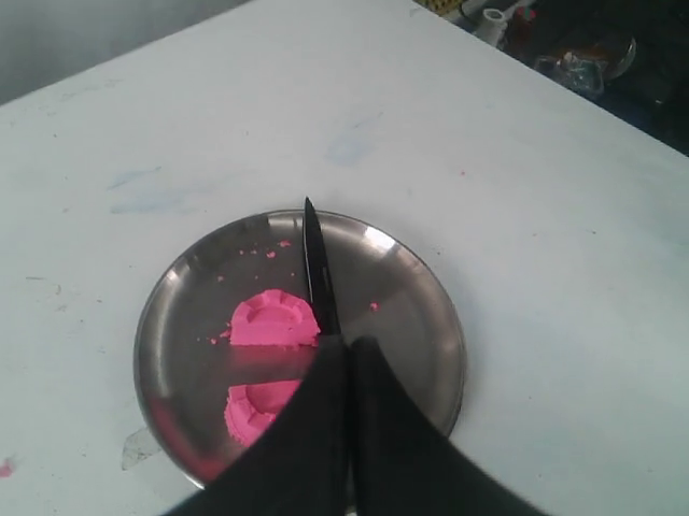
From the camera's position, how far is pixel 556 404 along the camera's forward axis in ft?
1.419

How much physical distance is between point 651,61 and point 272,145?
84.76 inches

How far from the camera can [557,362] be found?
1.500 feet

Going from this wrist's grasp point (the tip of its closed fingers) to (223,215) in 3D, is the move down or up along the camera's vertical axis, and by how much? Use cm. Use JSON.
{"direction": "up", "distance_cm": 5.0}

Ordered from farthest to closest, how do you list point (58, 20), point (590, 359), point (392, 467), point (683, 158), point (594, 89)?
point (594, 89) > point (683, 158) > point (58, 20) > point (590, 359) > point (392, 467)

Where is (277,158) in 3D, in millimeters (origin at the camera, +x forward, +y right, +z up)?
(575, -72, 82)

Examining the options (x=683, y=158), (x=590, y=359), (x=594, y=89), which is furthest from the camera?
(x=594, y=89)

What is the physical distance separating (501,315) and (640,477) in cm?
15.7

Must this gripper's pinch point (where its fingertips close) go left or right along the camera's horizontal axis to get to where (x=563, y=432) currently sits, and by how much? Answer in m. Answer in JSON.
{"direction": "right", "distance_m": 0.170}

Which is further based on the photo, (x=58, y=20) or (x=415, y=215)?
(x=58, y=20)

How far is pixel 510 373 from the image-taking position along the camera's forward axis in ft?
1.464

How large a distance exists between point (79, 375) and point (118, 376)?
29mm

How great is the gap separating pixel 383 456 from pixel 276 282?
409 millimetres

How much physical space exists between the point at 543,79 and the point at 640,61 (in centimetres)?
175.8

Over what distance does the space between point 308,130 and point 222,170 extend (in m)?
0.116

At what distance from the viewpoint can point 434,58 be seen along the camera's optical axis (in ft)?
2.416

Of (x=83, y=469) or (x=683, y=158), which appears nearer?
(x=83, y=469)

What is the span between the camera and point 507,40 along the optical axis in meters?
1.951

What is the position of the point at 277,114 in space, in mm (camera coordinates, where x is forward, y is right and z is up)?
(621, -77, 140)

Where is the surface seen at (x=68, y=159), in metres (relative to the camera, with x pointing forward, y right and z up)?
(0.538, -0.276, 0.075)

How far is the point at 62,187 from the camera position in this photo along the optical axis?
1.687 feet

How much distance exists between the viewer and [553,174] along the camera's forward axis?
613mm

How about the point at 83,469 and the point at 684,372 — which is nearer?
the point at 83,469

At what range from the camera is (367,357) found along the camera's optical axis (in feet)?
0.338

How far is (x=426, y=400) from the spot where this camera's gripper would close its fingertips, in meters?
0.321

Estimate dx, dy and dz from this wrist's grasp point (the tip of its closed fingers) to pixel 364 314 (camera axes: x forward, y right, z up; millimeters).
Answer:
(344, 17, -39)

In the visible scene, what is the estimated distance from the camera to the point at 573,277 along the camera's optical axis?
519mm
